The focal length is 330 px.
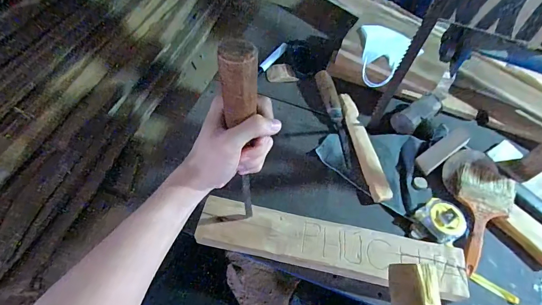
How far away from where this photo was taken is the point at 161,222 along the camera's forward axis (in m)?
0.316

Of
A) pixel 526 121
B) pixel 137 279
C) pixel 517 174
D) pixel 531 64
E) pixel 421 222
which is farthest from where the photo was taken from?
pixel 526 121

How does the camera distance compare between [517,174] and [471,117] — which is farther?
[471,117]

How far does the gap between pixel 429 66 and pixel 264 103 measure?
447 mm

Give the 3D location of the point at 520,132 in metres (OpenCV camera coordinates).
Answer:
(0.499, -0.040, 0.662)

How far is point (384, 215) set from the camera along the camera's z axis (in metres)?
0.564

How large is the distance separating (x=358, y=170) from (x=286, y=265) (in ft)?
0.694

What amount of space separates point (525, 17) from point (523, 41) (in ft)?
0.108

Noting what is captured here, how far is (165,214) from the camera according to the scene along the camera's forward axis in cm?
31.7

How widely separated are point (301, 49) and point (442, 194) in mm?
422

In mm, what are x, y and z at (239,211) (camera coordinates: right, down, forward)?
(-47, 89, 496)

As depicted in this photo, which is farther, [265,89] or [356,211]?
[265,89]

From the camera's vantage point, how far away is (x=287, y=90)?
688 mm

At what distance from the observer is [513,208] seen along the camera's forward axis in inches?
21.81

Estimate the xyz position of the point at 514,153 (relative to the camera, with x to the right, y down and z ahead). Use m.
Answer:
(0.468, 0.003, 0.636)

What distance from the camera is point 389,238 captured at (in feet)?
1.651

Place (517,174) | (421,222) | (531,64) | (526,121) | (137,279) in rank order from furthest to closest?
(526,121) > (517,174) > (421,222) > (531,64) > (137,279)

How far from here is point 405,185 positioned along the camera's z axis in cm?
59.1

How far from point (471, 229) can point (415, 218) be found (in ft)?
0.288

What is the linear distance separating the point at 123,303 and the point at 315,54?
2.000ft

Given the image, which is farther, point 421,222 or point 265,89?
point 265,89

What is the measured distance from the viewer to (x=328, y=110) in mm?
662

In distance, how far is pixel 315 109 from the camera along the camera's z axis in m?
0.662
